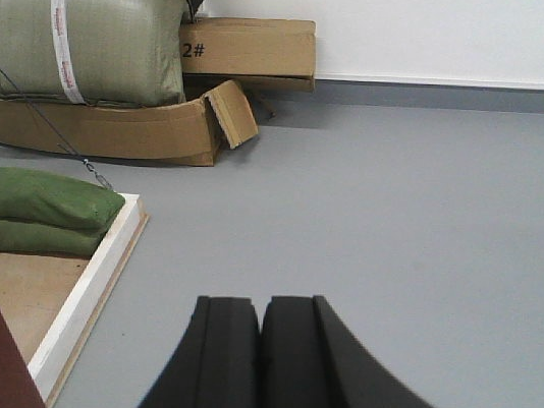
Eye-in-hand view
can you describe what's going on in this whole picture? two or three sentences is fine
it's a view over a mostly empty, smooth grey floor with a white wall at the back. on the left there are cardboard boxes, a big greenish-grey bundle with a white strap, and dark green fabric lying on a wooden surface with a white edge. the dark gripper fingers poke up from the bottom of the frame.
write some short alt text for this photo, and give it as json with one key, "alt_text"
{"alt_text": "dark gripper fingers over a bare grey floor, with cardboard boxes, a strapped greenish bundle and folded green fabric on the left"}
does the white-framed wooden platform at x=87, y=286 sit further than 2 m away from the lens
Write 1 for yes and 0 for no.
0
